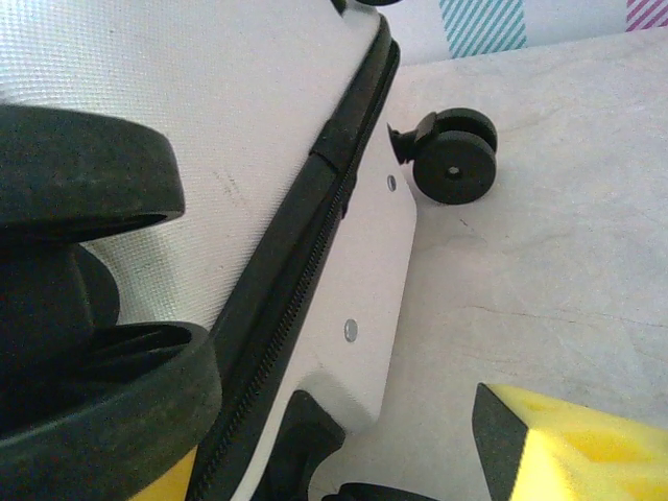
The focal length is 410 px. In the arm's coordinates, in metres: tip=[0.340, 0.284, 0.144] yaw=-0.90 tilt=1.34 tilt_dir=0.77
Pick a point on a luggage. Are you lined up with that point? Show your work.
Luggage: pixel (209, 104)
Where the gripper would land if lowered straight down: (335, 406)
Gap right in the image ≈ -0.021 m
Gap up in the image ≈ 0.084 m
Image right, in the arm's axes = (cos(yaw), sin(yaw)) = (cos(-0.90), sin(-0.90)) = (0.622, -0.783)
Image up, in the arm's axes = (-sin(yaw), cos(yaw)) = (0.783, 0.622)
Move = gap right × image right + gap up × image up = -0.021 × (0.622, -0.783) + 0.084 × (0.783, 0.622) = (0.053, 0.069) m
Goal = tip + move = (0.340, 0.284) + (0.053, 0.069) = (0.393, 0.353) m
Length of the move = √(0.053² + 0.069²) = 0.087 m
Lined up (within 0.02 m)? 0.087 ≥ 0.02, so no
